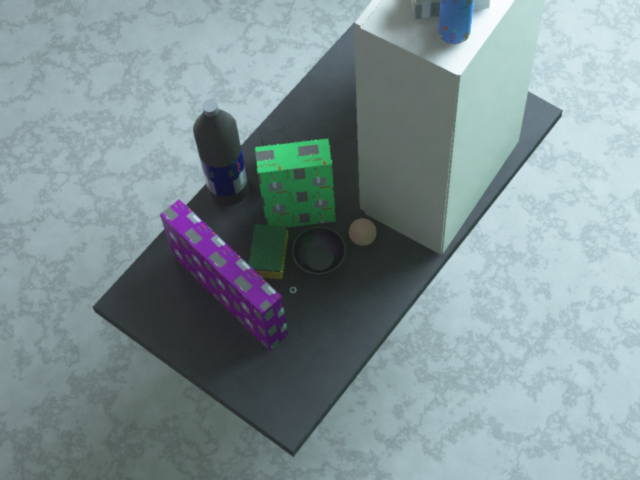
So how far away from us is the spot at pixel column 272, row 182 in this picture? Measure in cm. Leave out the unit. 232
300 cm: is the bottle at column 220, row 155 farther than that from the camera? No.
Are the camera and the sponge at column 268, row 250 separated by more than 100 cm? Yes.
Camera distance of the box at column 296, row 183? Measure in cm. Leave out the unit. 233
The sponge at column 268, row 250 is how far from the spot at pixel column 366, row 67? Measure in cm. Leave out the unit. 53
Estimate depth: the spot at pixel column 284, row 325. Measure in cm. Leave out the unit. 231
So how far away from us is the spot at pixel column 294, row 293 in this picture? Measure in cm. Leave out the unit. 240
